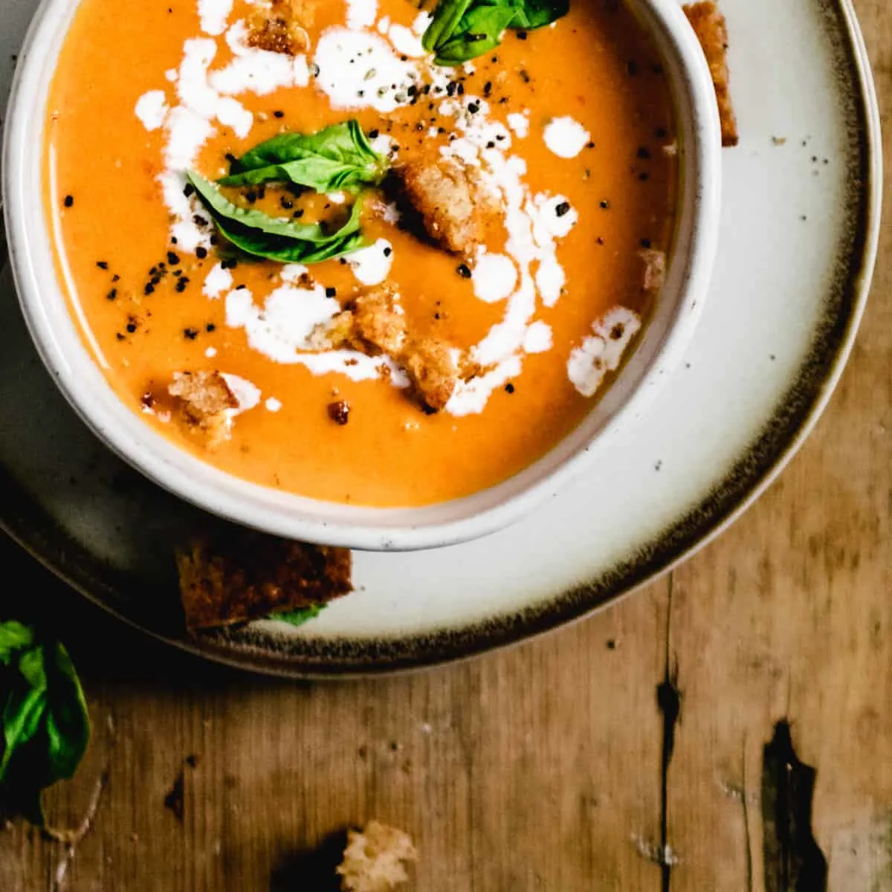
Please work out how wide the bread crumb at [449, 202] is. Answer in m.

0.013 metres.

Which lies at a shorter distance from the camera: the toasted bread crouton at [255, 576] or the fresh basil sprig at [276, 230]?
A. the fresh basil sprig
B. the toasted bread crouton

A.

